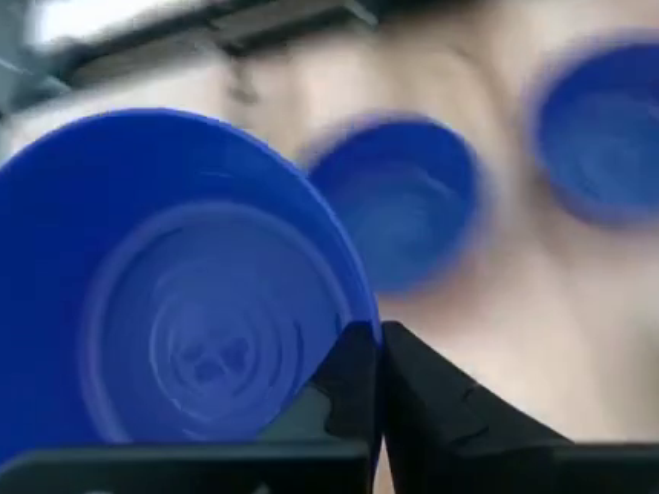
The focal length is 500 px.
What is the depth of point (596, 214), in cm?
29.4
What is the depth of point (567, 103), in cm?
31.1
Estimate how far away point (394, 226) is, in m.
0.325
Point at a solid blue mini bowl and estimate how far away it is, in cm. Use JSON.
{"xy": [396, 174], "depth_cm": 33.9}
